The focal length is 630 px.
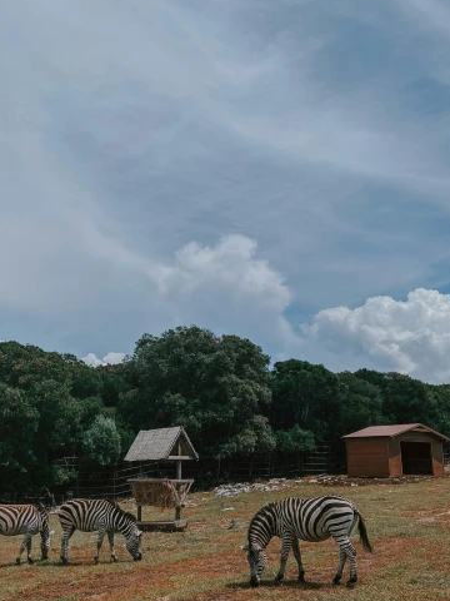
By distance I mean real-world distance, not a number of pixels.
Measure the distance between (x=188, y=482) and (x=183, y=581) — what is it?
35.2ft

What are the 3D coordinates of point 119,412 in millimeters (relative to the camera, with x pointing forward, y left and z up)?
(51133, 8510, -9093)

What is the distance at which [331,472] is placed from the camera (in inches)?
2251

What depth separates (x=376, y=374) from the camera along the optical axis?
6858 centimetres

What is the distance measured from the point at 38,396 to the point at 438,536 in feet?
81.8

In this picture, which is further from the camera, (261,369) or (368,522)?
(261,369)

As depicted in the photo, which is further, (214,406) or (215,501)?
(214,406)

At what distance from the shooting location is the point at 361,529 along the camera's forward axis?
47.3 feet

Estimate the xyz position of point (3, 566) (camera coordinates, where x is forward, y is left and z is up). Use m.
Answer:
(18.76, 6.49, -7.80)

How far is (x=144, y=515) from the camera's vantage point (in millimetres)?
32633

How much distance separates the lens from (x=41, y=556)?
20.1m

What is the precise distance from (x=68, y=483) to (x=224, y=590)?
29.2 metres

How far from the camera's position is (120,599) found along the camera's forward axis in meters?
13.4

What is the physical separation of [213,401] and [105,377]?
430 inches

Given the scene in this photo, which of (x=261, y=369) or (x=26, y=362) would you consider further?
(x=261, y=369)

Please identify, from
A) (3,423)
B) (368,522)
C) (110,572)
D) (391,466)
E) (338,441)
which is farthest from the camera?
(338,441)

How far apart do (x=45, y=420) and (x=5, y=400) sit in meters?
3.23

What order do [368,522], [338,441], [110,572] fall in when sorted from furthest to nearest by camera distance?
[338,441] → [368,522] → [110,572]

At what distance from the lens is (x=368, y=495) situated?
35.1 metres

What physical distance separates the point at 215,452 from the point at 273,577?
33666 mm

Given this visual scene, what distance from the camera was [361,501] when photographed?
31.6 metres

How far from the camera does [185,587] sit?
555 inches

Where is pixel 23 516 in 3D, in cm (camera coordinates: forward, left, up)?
(1924, 608, -652)
